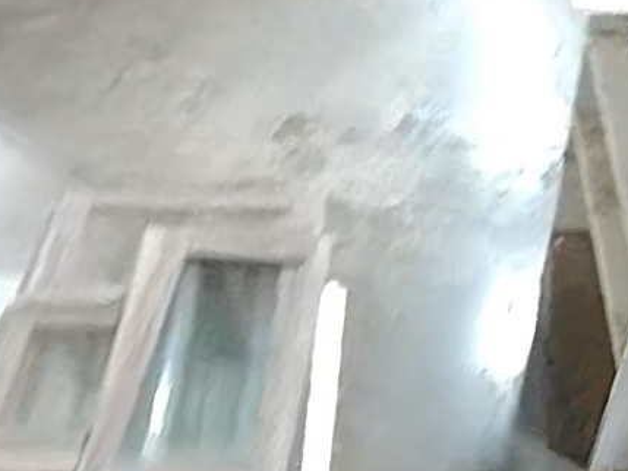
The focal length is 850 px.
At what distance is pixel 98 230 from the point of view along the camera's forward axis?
1.734 metres

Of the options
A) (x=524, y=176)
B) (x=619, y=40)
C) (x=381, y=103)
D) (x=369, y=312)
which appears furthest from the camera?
(x=381, y=103)

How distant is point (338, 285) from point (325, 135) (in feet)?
2.096

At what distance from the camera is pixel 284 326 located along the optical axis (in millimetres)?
1357

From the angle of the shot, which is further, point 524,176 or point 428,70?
point 428,70

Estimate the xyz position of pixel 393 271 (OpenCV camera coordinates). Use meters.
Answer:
(0.192, 0.086, 2.067)

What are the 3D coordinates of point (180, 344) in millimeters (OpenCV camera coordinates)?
(-203, 172, 1389)

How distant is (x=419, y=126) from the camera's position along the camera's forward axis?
8.008 feet

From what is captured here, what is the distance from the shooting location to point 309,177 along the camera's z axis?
236.6cm

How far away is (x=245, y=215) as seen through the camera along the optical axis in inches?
69.30

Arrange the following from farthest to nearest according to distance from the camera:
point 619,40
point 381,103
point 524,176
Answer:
point 381,103, point 524,176, point 619,40

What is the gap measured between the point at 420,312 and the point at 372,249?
0.682ft

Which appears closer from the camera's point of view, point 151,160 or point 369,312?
point 369,312

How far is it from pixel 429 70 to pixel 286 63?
1.406 feet

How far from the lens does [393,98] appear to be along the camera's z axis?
2517mm

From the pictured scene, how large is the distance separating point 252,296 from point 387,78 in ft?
4.385

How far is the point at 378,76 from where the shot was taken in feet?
8.484

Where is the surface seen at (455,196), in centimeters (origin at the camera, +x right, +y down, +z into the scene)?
(37.6, -10.4, 224.6)

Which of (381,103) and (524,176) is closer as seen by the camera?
(524,176)

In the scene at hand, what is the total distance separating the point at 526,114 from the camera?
2.444 m

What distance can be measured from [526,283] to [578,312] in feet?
0.583

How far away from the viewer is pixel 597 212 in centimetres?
162.6

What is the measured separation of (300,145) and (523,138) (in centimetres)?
62.2
